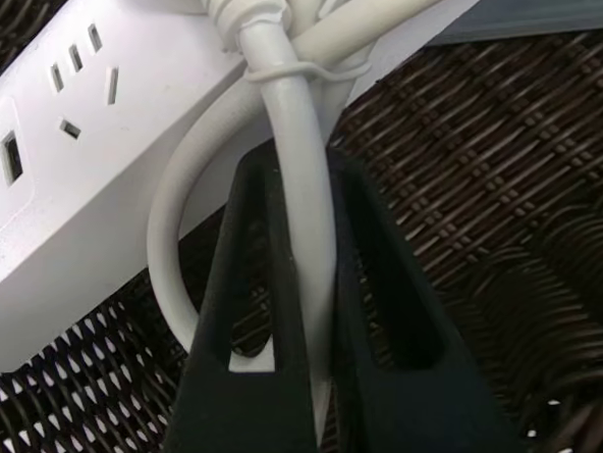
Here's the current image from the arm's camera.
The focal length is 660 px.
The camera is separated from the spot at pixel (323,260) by 3.8 inches.
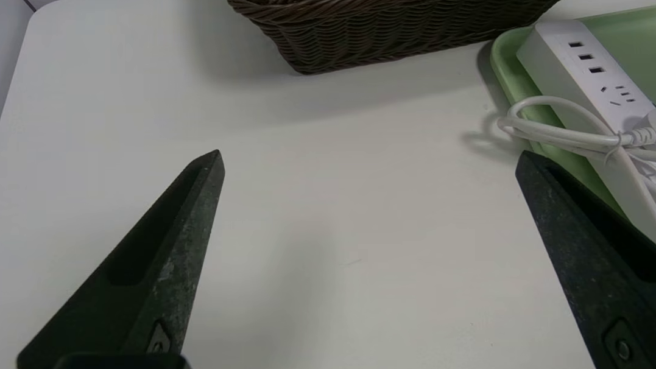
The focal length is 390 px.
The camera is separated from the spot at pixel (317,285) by 10.2 inches.
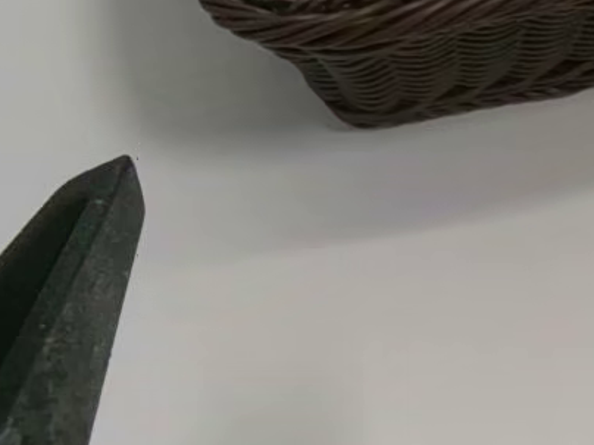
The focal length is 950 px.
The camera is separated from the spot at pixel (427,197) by 13.9 inches.
